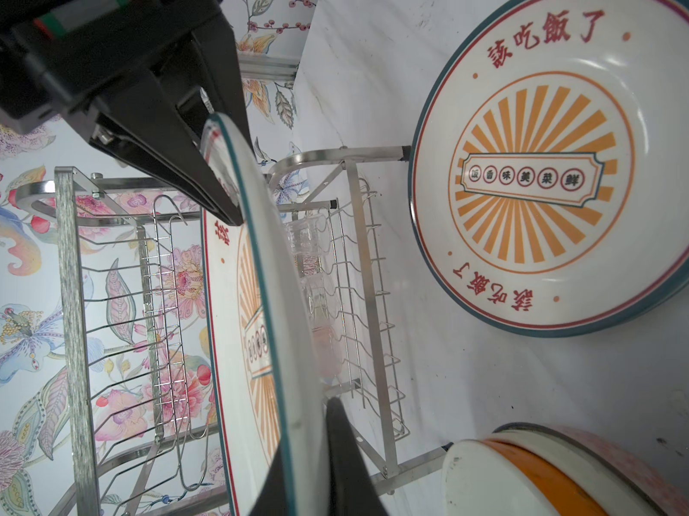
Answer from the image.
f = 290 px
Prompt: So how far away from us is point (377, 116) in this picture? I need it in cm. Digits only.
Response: 38.7

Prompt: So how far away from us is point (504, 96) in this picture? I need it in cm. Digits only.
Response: 21.1

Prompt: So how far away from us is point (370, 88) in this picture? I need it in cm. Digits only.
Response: 39.6

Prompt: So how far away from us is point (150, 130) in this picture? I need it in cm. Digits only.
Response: 10.3

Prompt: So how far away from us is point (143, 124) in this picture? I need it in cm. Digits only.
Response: 10.0

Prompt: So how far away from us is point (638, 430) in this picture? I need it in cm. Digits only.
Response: 18.5

